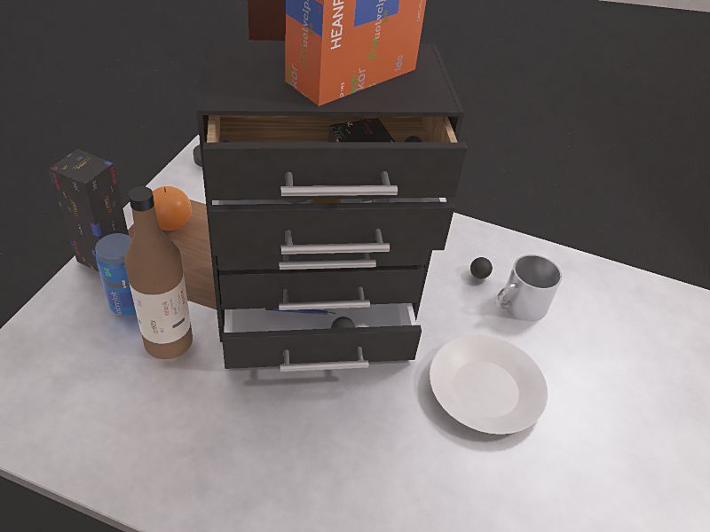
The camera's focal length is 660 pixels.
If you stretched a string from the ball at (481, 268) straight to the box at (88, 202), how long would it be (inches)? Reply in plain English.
About 26.3in.
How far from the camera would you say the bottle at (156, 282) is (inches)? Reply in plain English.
It's about 35.7in away.
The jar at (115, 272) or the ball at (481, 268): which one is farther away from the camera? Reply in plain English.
Looks like the ball.
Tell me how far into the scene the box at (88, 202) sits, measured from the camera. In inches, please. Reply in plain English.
40.3in from the camera.
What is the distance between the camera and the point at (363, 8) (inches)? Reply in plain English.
Somewhere near 29.1in.
